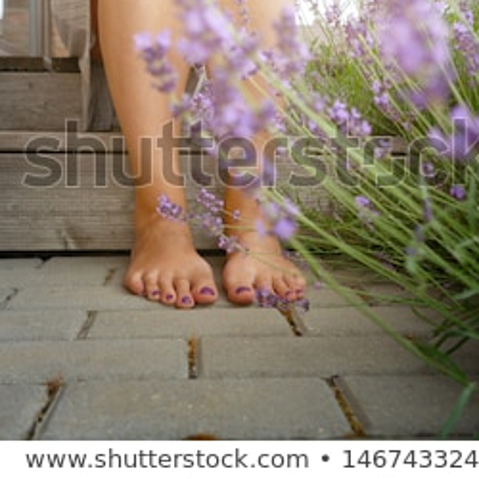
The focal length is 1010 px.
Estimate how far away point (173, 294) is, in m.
0.934
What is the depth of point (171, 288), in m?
0.944
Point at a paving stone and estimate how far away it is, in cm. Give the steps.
Location: (200, 410)
Edges: (54, 410), (338, 410)
Span in pixels = 338 − 54 = 284 px
True span ≈ 19.5 cm
Distance from the camera = focal length × true span / span in pixels = 1010 × 19.5 / 284 = 69.3 cm
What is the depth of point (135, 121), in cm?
100.6
